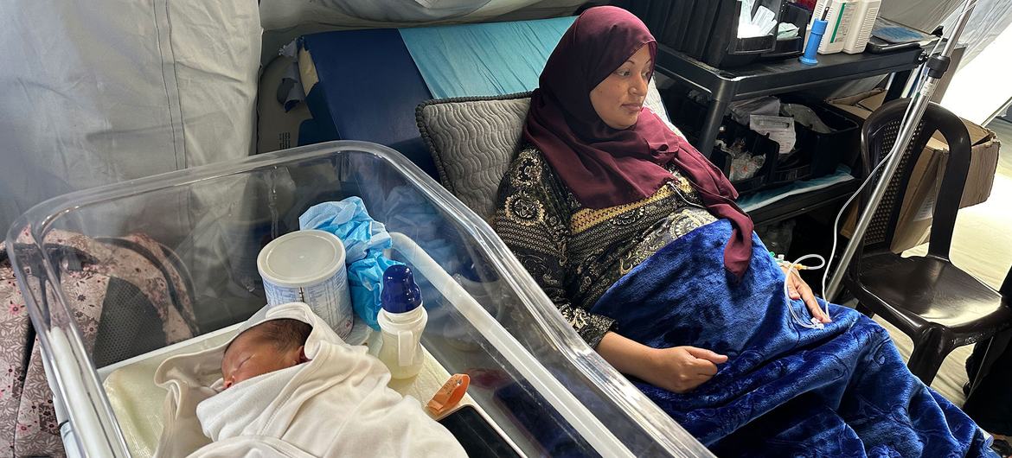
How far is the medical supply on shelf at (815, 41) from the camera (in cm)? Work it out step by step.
Edges: (819, 18), (806, 64)
Actual size ~ 14.3 cm
Size in pixels = sqrt((819 - 806)**2 + (64 - 18)**2) = 48 px
Focal length ~ 660 px
Depth = focal length * actual size / size in pixels = 660 * 14.3 / 48 = 196.6 cm
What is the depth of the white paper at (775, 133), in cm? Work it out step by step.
Edges: (748, 126), (794, 126)
Actual size ~ 14.6 cm
Size in pixels = 794 - 748 = 46 px
Depth = focal length * actual size / size in pixels = 660 * 14.6 / 46 = 209.5 cm
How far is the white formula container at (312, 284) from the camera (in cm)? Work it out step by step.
Edges: (335, 235), (336, 333)
Actual size ~ 14.6 cm
Size in pixels = sqrt((336 - 335)**2 + (333 - 235)**2) = 98 px
Depth = focal length * actual size / size in pixels = 660 * 14.6 / 98 = 98.3 cm
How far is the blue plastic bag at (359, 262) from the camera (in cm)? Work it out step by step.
Edges: (304, 212), (379, 328)
Actual size ~ 22.4 cm
Size in pixels = sqrt((379 - 304)**2 + (328 - 212)**2) = 138 px
Depth = focal length * actual size / size in pixels = 660 * 22.4 / 138 = 107.1 cm
